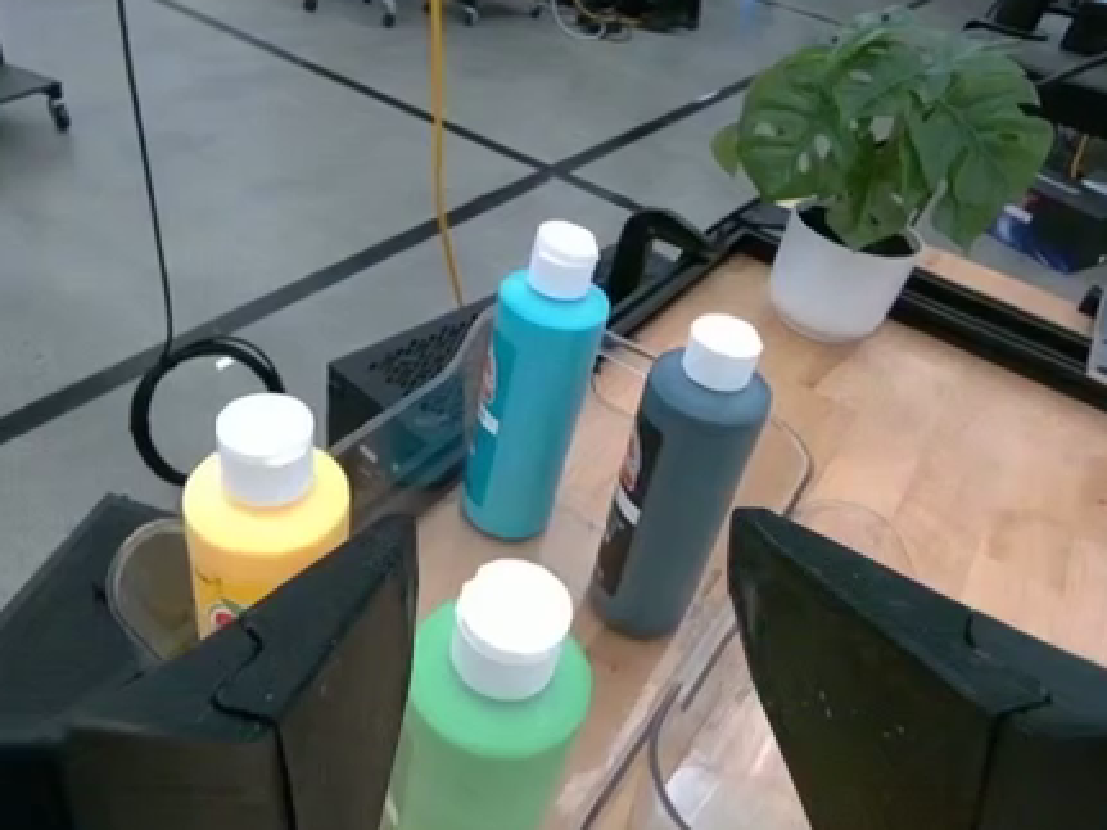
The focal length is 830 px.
gripper aperture needed for the white cap @ [514, 610]? 26 millimeters
Work out which of the green bottle @ [502, 669] and the yellow bottle @ [268, 494] is closer to the camera. the green bottle
How long would a straight line from the green bottle @ [502, 669] to the white cap @ [514, 610] be? 14 millimeters
